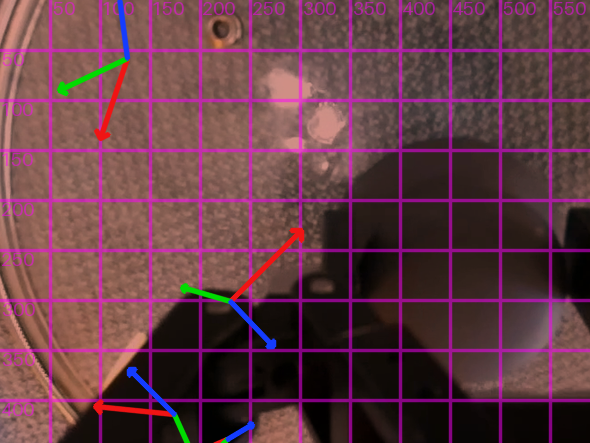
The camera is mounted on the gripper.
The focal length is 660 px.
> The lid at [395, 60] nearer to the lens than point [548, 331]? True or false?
false
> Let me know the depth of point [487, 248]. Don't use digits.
fifteen centimetres
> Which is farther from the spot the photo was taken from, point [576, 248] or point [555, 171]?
point [555, 171]
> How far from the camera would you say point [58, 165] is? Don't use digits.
twenty-one centimetres
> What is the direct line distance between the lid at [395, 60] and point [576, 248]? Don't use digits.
eight centimetres
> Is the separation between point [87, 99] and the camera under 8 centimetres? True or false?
false
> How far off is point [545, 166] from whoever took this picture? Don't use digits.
twenty centimetres
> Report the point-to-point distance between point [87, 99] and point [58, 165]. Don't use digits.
two centimetres
